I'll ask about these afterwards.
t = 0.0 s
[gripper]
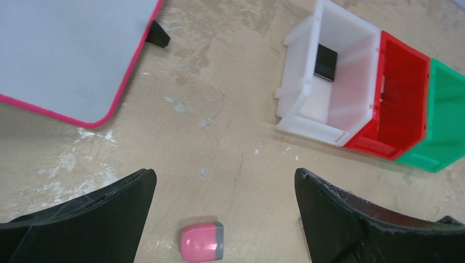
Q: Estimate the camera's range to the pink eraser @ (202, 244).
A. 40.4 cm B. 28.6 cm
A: B. 28.6 cm
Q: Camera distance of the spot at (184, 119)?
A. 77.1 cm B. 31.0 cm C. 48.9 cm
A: B. 31.0 cm
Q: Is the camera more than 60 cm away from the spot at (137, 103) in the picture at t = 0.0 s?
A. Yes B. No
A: B. No
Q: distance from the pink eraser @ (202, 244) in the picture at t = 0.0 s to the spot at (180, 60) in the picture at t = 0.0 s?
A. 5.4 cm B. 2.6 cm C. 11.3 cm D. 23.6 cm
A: D. 23.6 cm
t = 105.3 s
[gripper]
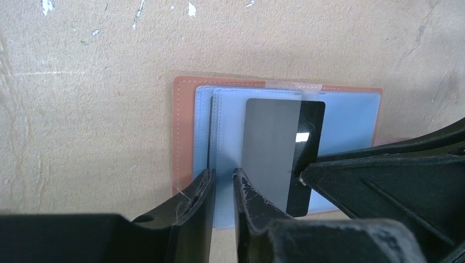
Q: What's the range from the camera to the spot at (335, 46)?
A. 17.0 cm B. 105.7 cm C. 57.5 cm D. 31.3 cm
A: A. 17.0 cm
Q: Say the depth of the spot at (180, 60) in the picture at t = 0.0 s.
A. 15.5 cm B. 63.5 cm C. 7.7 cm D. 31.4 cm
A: D. 31.4 cm
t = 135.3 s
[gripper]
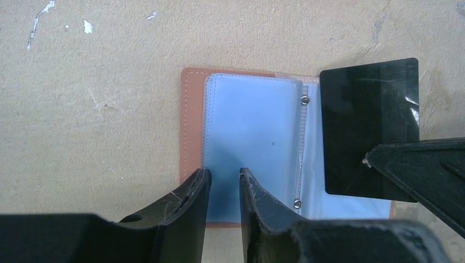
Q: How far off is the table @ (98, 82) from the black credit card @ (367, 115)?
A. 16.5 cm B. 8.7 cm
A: A. 16.5 cm
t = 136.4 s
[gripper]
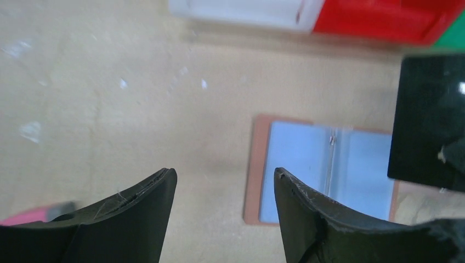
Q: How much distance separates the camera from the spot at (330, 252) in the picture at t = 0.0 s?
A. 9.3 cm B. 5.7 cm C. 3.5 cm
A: A. 9.3 cm
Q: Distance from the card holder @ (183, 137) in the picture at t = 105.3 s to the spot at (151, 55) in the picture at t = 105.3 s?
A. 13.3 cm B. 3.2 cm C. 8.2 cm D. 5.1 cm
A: D. 5.1 cm
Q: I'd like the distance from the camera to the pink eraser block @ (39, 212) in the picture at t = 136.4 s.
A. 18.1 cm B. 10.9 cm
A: A. 18.1 cm
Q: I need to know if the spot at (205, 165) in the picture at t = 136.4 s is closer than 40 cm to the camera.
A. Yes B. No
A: A. Yes
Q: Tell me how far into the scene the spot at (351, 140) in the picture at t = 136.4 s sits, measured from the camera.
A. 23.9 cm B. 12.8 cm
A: A. 23.9 cm
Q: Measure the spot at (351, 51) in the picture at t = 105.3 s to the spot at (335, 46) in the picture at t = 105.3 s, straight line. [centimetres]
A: 1.6 cm
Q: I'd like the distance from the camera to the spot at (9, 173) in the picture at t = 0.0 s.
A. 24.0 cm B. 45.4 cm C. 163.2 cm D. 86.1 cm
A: A. 24.0 cm
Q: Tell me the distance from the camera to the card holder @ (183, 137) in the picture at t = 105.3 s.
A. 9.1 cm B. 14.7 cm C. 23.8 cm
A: B. 14.7 cm
